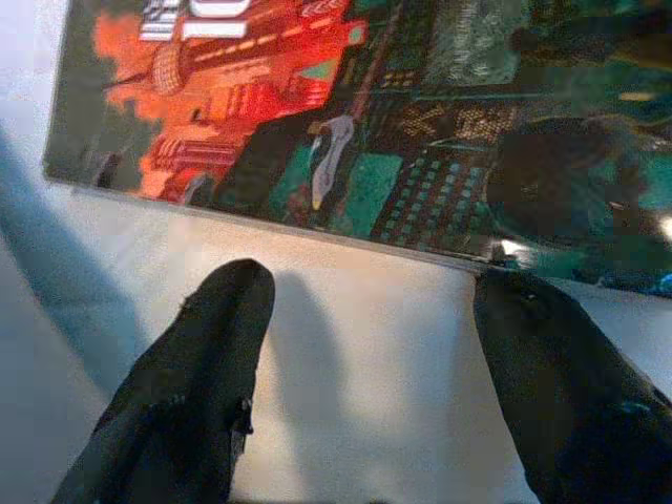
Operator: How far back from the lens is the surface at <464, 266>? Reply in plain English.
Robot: The camera is separated from the surface at <464, 266> by 10.3 centimetres.
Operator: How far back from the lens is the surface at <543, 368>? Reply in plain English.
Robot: The camera is separated from the surface at <543, 368> by 7.0 centimetres.
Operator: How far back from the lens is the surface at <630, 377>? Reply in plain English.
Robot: The camera is separated from the surface at <630, 377> by 6.2 centimetres.
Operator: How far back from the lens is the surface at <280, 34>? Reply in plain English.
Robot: The camera is separated from the surface at <280, 34> by 12.6 centimetres.
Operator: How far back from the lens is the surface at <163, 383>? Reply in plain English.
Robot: The camera is separated from the surface at <163, 383> by 6.2 centimetres.
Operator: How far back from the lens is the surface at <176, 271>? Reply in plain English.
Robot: The camera is separated from the surface at <176, 271> by 15.4 centimetres.
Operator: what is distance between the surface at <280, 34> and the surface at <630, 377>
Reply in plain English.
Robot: The distance of the surface at <280, 34> from the surface at <630, 377> is about 12.1 centimetres.
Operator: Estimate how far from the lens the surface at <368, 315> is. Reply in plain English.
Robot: The surface at <368, 315> appears at a camera distance of 11.9 centimetres.
